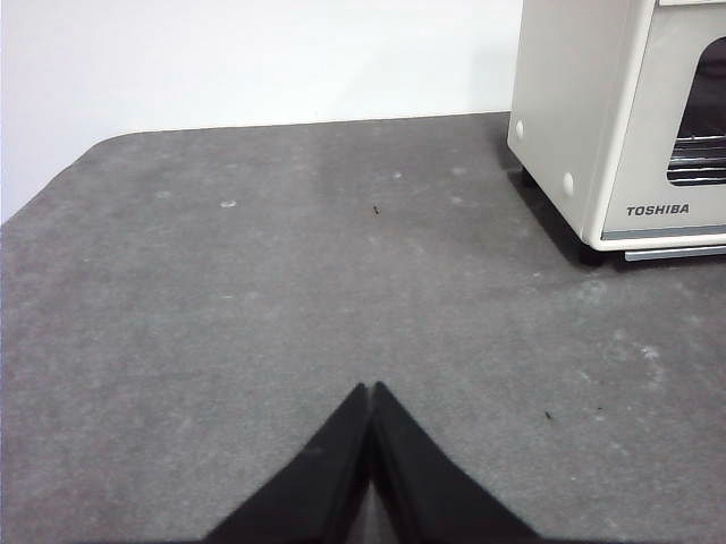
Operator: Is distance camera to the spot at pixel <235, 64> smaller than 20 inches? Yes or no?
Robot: no
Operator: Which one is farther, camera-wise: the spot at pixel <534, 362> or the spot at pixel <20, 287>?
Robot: the spot at pixel <20, 287>
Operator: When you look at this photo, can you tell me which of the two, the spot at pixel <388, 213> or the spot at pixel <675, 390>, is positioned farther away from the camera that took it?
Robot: the spot at pixel <388, 213>
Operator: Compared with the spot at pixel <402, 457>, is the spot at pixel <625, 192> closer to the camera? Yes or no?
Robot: no
